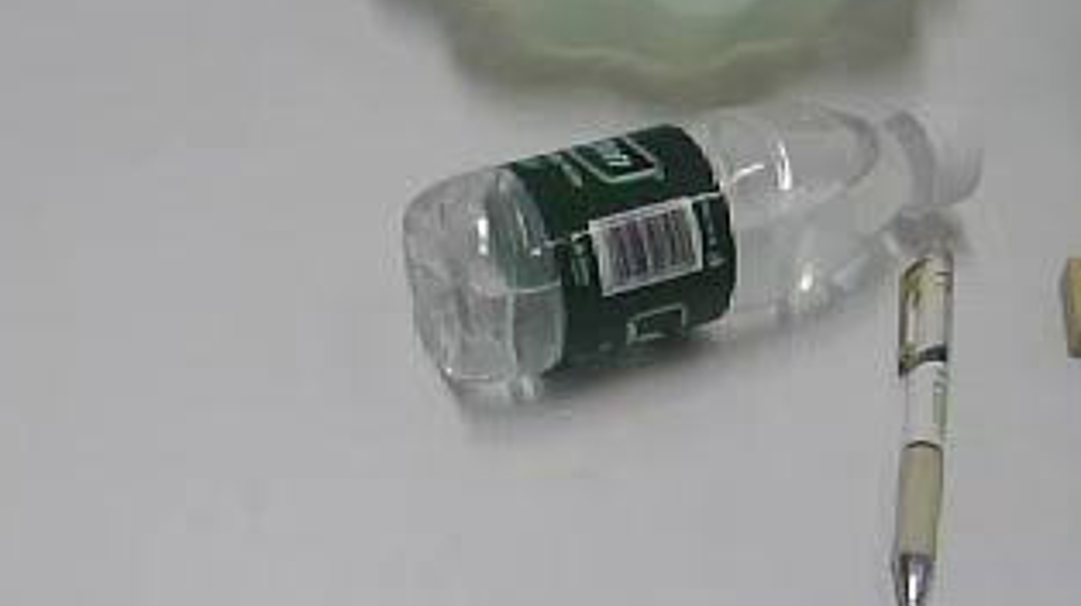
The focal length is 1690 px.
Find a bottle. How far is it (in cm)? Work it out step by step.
Location: (559, 259)
Edges: (670, 129), (718, 319)
Apparent span = √((718 − 670)² + (319 − 129)²) = 196 px
True span ≈ 5.4 cm
Distance = focal length × true span / apparent span = 1690 × 5.4 / 196 = 46.6 cm
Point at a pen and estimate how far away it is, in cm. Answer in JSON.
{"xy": [924, 290], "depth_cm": 50.5}
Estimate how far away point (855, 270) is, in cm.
52.0
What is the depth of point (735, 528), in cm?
44.9
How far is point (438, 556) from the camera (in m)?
0.437
